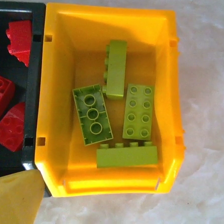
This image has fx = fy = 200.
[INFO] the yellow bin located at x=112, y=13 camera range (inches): 7.2
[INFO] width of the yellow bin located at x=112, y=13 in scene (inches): 4.7
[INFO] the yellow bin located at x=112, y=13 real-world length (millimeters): 180
